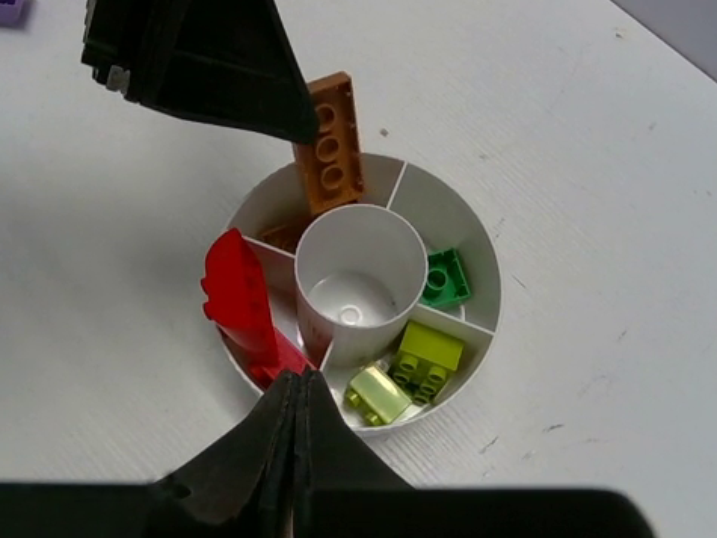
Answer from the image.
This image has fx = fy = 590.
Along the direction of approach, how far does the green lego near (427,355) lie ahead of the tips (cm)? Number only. 9.8
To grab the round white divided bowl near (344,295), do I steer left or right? right
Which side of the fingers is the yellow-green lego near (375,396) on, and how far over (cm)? right 3.2
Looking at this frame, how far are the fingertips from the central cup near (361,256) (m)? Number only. 0.195
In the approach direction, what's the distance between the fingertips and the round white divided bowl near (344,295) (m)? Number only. 0.161
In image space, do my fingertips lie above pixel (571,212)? no
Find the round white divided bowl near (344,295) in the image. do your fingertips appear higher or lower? lower
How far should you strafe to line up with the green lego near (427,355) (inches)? right 2.3
